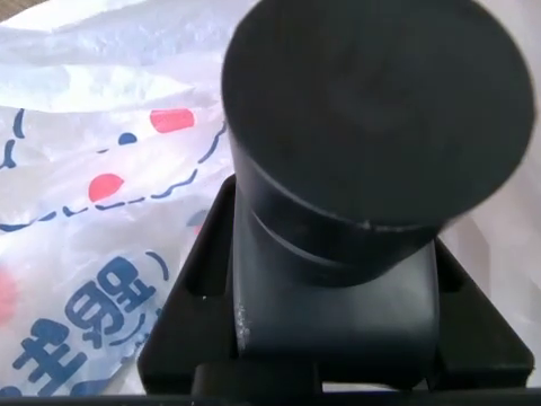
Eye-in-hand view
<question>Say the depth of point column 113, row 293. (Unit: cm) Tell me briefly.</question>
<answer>Point column 113, row 293 sits 15.1 centimeters from the camera.</answer>
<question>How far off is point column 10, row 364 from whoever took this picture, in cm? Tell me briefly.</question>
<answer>Relative to the camera, point column 10, row 364 sits at a depth of 13.9 centimeters.</answer>
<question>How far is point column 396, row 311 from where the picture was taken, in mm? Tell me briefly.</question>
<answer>The distance from the camera to point column 396, row 311 is 70 millimeters.</answer>
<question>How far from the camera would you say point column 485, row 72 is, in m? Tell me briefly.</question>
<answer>The camera is separated from point column 485, row 72 by 0.048 meters.</answer>
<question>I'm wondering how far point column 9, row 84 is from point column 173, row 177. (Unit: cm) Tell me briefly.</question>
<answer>distance from point column 173, row 177 to point column 9, row 84 is roughly 6.4 centimeters</answer>
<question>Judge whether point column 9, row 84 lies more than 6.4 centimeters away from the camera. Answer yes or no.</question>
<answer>Yes.</answer>
